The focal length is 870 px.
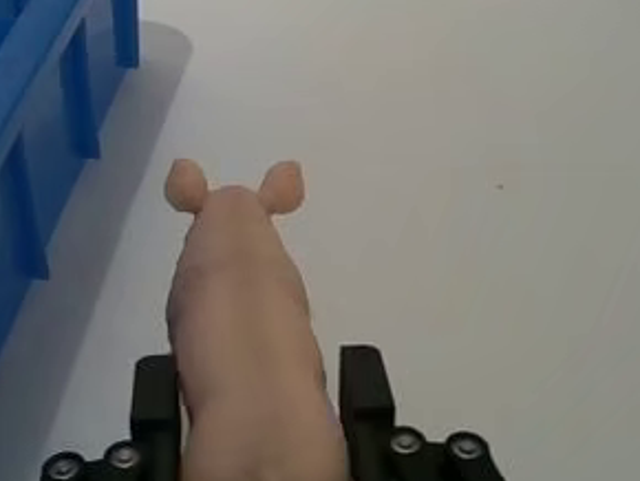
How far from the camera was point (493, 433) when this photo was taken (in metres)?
0.216

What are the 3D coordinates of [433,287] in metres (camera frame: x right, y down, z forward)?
(0.030, 0.012, 0.244)

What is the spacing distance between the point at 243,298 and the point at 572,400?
0.101 metres

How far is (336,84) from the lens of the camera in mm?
300

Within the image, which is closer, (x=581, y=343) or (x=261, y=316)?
(x=261, y=316)

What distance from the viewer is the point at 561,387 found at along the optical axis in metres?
0.228

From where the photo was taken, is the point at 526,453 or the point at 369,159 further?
the point at 369,159

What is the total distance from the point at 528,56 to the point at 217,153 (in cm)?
12.9

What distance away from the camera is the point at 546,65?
0.323 meters

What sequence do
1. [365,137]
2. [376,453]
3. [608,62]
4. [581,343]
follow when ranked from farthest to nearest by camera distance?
1. [608,62]
2. [365,137]
3. [581,343]
4. [376,453]

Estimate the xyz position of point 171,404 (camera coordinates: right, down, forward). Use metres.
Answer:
(-0.027, 0.029, 0.157)

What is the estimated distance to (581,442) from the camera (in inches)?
8.57

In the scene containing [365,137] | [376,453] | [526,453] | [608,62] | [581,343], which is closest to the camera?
[376,453]

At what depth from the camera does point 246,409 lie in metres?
0.154

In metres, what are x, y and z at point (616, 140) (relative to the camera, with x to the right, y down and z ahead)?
(0.098, -0.034, 0.297)

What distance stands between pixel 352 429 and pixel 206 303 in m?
0.036

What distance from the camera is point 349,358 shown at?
0.169 meters

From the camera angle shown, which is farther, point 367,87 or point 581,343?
point 367,87

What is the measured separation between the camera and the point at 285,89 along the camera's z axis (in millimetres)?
294

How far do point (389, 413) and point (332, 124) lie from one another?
0.466 ft

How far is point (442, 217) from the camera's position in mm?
263

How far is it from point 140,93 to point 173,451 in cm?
15.9

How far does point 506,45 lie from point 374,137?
7.9cm
